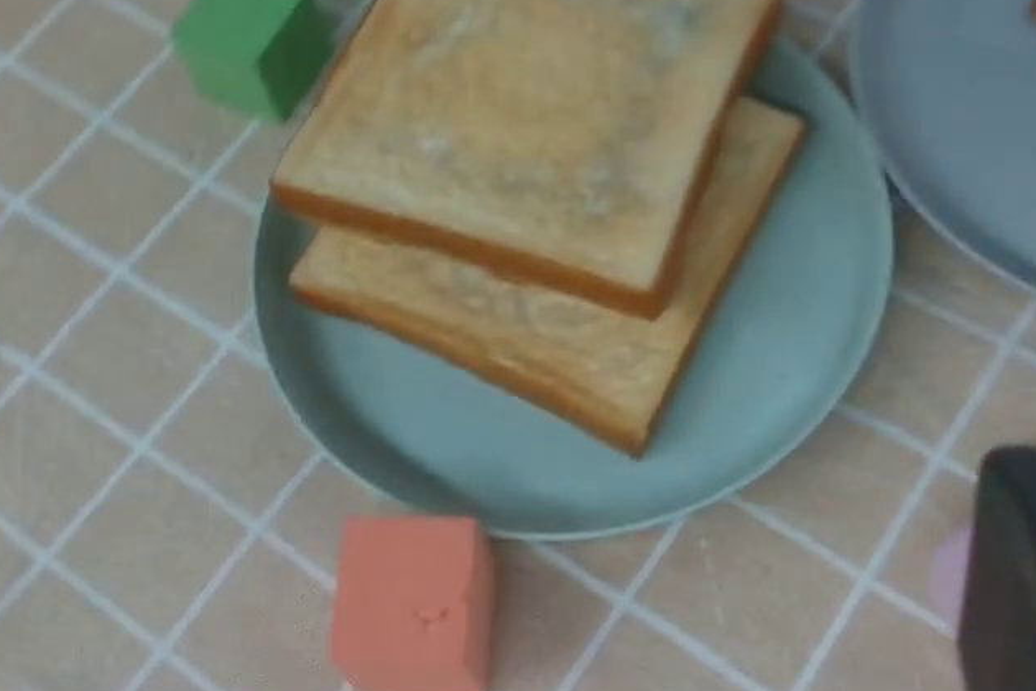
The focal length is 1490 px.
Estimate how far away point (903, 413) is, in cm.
41.1
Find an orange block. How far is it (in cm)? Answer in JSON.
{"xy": [411, 565], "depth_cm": 37.3}
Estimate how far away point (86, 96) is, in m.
0.519
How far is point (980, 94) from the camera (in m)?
0.462
